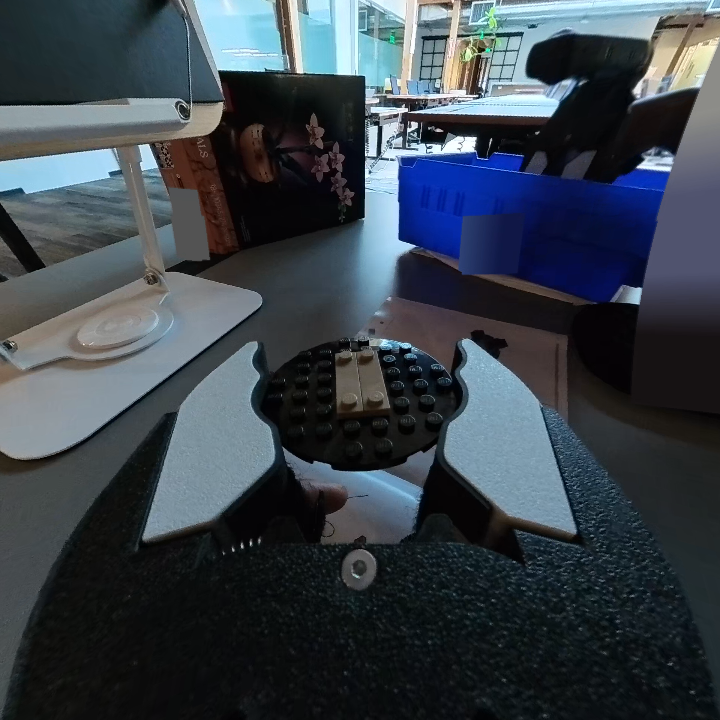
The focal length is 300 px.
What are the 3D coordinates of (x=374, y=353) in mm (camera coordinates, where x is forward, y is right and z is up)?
(122, 6, 3)

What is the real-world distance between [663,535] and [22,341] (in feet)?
1.576

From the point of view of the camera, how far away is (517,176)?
0.297 m

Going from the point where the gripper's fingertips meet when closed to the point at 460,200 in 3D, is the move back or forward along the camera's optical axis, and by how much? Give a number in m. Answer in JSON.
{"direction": "forward", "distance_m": 0.202}

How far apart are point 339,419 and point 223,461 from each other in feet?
0.124

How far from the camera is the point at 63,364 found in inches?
9.72

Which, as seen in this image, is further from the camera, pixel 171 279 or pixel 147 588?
pixel 171 279

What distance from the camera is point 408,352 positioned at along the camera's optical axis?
0.125 m

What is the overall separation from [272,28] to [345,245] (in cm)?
569.1

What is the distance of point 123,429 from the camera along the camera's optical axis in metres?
0.204

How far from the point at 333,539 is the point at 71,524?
138 mm

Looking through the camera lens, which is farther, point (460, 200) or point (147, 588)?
point (460, 200)

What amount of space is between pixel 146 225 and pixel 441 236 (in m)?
0.324

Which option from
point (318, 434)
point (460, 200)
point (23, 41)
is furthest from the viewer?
point (460, 200)

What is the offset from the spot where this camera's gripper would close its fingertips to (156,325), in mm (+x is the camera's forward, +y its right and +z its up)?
(137, -189, 23)

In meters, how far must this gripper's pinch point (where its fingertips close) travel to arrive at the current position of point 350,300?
0.199

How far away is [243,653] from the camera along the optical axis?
0.041 metres

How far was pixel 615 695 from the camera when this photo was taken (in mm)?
38

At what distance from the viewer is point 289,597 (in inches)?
1.83

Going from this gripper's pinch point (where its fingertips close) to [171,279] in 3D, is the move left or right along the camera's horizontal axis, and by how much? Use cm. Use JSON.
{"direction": "left", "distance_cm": 22.5}

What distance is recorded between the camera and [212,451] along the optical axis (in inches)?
2.97

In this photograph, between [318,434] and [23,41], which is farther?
[23,41]

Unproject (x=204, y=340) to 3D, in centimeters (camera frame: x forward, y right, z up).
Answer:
(27.4, -14.1, 1.8)

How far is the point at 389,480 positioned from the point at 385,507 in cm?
1.5

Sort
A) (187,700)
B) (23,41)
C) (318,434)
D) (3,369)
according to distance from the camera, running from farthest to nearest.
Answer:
(3,369) > (23,41) > (318,434) > (187,700)

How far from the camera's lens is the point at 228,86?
0.337 m

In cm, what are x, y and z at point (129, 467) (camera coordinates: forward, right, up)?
(7.2, -5.5, -2.5)
